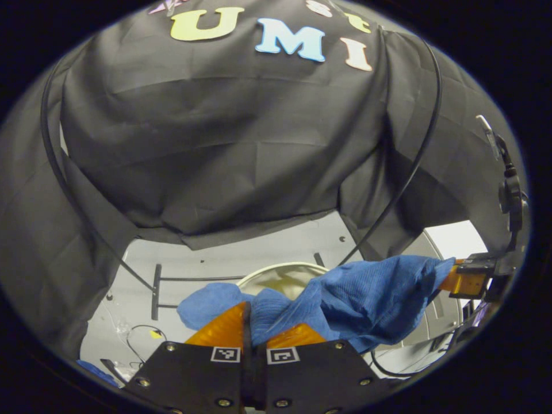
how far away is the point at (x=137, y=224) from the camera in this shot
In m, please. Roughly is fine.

0.84 metres

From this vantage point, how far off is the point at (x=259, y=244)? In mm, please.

948 millimetres

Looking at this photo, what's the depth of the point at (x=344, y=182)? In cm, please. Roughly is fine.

107 centimetres

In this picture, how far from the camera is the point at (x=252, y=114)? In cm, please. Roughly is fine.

66 centimetres

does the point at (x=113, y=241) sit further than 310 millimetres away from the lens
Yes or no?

yes

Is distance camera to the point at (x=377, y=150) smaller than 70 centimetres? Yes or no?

no

